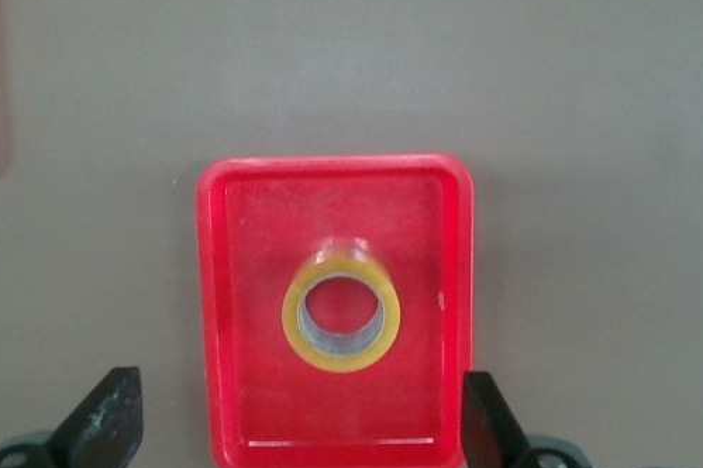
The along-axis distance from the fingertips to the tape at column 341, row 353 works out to 35 cm.
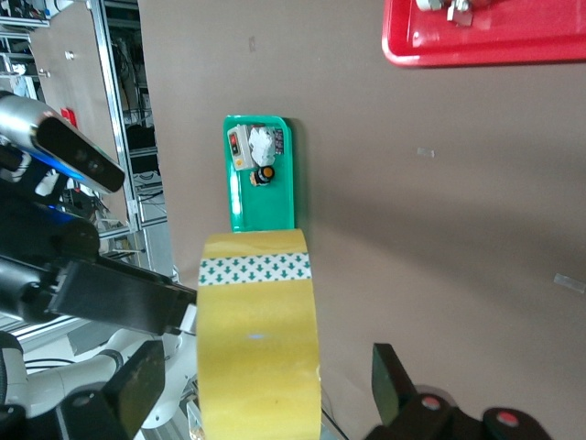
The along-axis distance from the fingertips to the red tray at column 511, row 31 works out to 26 cm.
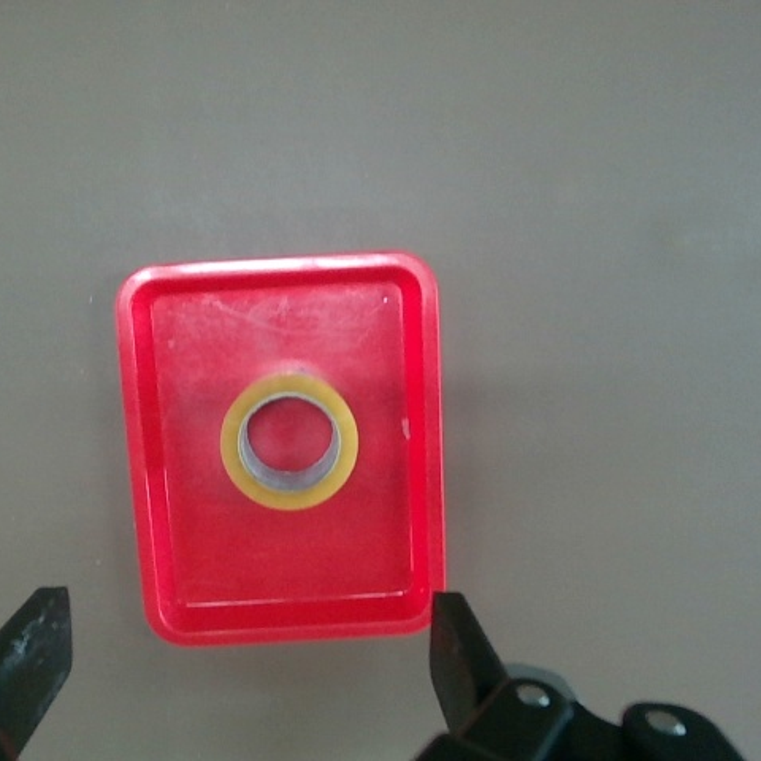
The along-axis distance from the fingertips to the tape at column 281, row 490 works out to 34 cm.
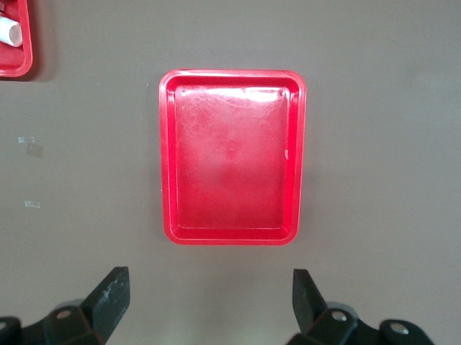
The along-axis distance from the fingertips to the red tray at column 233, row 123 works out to 39 cm.
